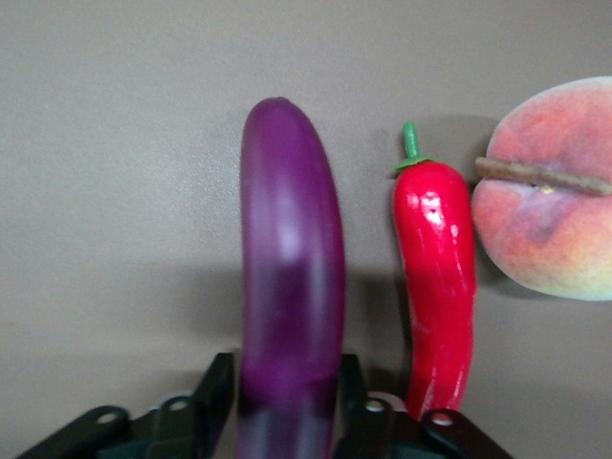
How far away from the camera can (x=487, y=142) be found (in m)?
0.173

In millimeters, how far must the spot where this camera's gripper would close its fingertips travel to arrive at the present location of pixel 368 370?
38

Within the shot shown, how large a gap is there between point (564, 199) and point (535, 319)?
75 millimetres

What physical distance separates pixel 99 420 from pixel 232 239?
0.085 metres

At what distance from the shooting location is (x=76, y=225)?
0.541 feet

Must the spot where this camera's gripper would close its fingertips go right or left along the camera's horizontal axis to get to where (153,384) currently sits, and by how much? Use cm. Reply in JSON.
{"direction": "left", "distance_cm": 6.0}

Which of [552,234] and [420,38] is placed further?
[420,38]

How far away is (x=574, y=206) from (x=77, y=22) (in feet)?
0.704

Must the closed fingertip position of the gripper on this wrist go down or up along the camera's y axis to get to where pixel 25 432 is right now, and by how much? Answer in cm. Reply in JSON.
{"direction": "down", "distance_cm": 2.6}

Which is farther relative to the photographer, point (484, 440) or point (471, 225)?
point (471, 225)

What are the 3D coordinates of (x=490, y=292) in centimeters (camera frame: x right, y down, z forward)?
(8.5, 2.7, 17.3)

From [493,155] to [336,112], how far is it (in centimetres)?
7.0

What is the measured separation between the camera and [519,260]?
0.136m

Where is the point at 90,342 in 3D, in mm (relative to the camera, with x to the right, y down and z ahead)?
(-98, 49, 165)

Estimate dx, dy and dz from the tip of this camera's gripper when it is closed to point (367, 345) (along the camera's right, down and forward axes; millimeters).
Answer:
(37, -11, 6)

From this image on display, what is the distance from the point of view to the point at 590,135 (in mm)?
119

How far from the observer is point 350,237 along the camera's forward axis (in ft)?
0.556

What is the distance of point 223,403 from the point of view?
5.65 inches

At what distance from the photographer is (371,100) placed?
17.0 centimetres

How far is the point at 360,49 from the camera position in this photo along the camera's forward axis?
170 mm

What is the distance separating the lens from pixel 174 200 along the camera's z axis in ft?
0.548

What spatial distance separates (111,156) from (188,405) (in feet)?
0.375

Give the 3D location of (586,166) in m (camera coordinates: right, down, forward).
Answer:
(0.091, -0.022, 0.120)

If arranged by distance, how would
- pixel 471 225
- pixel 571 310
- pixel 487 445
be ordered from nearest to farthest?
pixel 487 445 < pixel 471 225 < pixel 571 310

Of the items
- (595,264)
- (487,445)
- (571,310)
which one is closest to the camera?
(487,445)

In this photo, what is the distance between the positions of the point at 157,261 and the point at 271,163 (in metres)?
0.081
